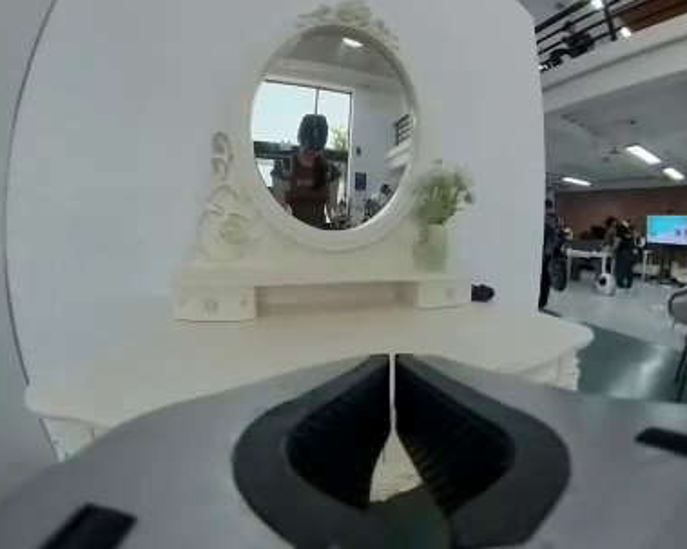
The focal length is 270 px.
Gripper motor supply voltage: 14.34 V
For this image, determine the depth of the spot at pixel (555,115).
240.6 cm.
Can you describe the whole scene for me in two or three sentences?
A gripper with dark fingers points towards an ornate, cream-white piece of furniture set against a pale wall. Someone wearing dark headgear is reflected in front of a bright window. To the right, the space opens into a large room with ceiling lights, an upper level with a railing, and people standing about.
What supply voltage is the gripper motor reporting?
The gripper motor supply is reading 14.34 V.
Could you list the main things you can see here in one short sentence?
I can see a white dressing table with drawers, an oval mirror, a vase of greenery, a gripper, and some people and a screen in the background.
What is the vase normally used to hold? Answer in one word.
Flowers
